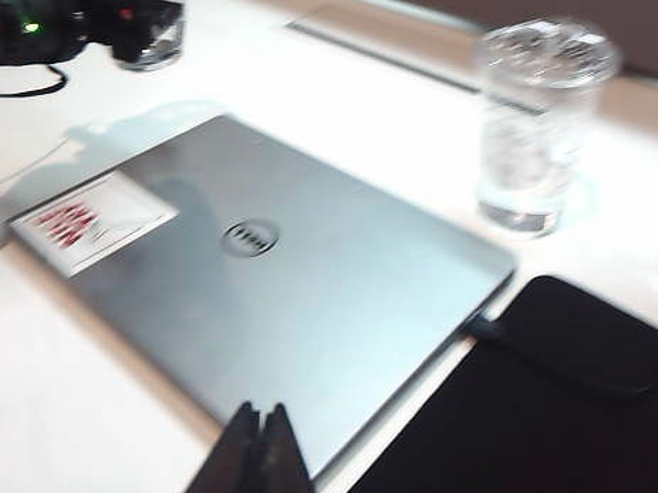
Counting only the direction the gripper points, the grey Dell laptop is ahead of the jaw tips by 28.1 cm.
